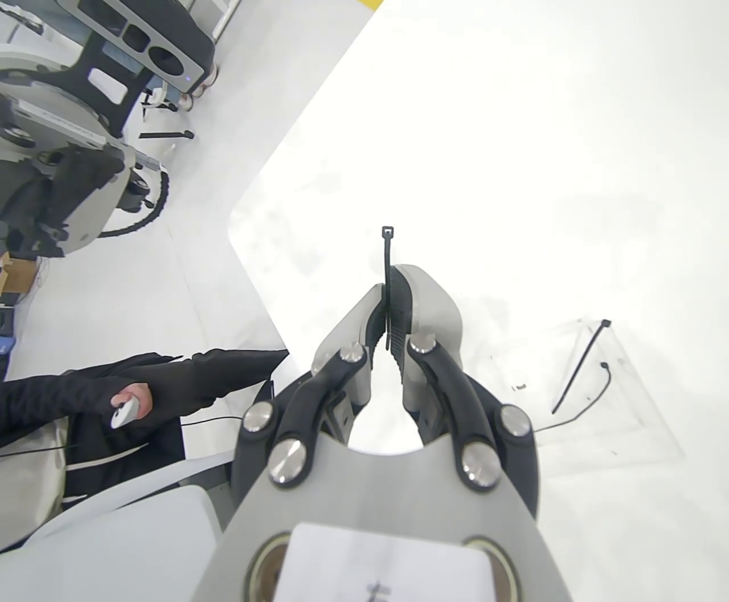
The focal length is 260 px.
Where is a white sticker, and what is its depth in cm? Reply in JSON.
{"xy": [330, 563], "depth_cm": 4.4}
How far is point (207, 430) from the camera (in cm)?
137.5
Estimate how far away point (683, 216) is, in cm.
19.9
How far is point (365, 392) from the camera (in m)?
0.088
